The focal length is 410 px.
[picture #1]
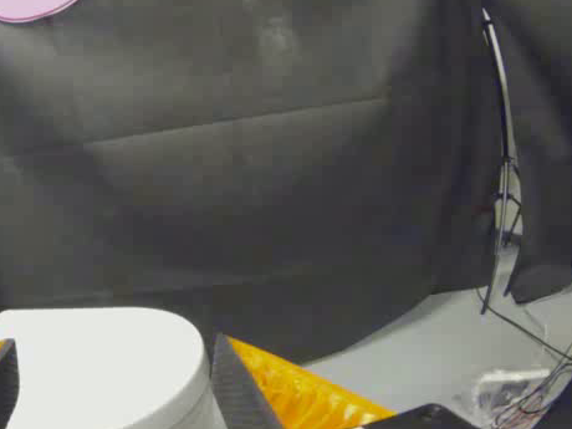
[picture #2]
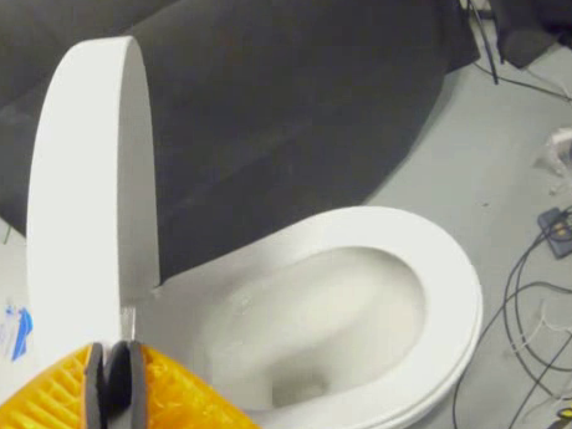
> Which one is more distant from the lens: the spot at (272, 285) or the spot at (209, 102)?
The spot at (209, 102)
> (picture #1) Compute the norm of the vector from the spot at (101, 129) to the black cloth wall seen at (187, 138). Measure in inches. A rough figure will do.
About 7 inches
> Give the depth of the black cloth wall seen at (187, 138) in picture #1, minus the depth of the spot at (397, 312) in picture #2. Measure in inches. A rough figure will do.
11 inches
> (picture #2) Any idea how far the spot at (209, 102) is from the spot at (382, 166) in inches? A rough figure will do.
About 19 inches
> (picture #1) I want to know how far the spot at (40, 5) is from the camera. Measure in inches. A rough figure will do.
About 24 inches
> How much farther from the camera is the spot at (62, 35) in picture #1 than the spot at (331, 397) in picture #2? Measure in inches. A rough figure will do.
11 inches
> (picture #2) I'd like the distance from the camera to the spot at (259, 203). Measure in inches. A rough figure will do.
About 33 inches
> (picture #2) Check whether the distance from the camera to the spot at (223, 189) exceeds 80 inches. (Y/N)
N
